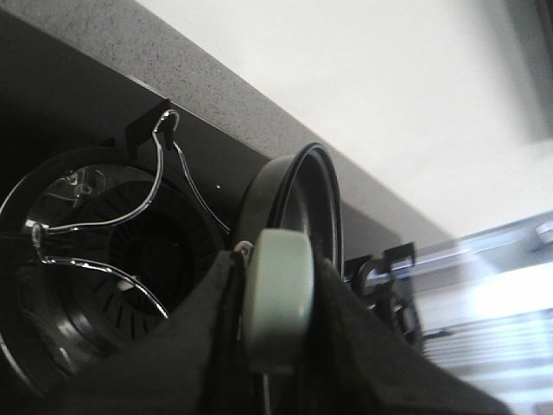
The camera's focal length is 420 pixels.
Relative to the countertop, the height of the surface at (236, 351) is 7.8 inches.
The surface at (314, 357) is 8.3 inches above the countertop.
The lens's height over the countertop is 10.4 inches.
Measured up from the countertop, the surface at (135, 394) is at 8.4 inches.
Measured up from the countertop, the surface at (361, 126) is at 2.5 inches.
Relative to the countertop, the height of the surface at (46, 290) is 0.8 inches.
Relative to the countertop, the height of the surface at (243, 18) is 2.5 inches.
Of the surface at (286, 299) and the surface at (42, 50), the surface at (286, 299) is higher.
